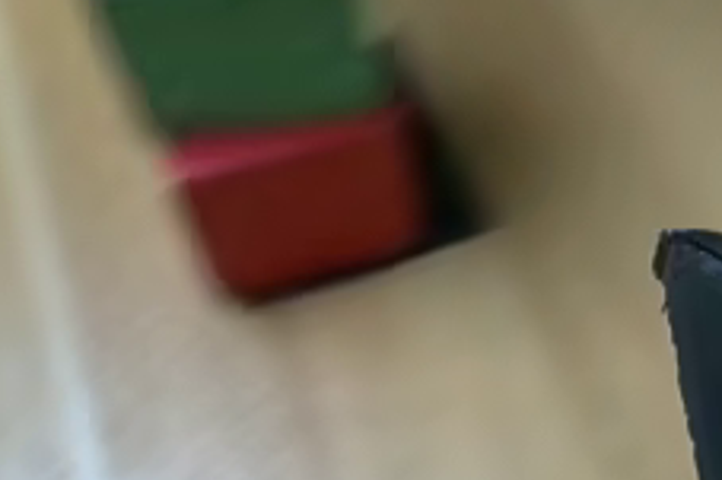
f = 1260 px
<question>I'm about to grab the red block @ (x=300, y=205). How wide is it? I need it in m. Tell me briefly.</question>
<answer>A grasp on the red block @ (x=300, y=205) requires a jaw opening of about 0.040 metres.</answer>
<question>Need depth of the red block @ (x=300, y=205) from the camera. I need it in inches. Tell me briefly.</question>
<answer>Measured from the camera, the red block @ (x=300, y=205) is 8.5 inches away.</answer>
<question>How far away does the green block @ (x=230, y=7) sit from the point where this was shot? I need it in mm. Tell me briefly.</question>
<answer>The distance between the lens and the green block @ (x=230, y=7) is 184 millimetres.</answer>
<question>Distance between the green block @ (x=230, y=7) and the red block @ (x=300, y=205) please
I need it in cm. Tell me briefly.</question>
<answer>The Euclidean distance from the green block @ (x=230, y=7) to the red block @ (x=300, y=205) measures 4.5 centimetres.</answer>
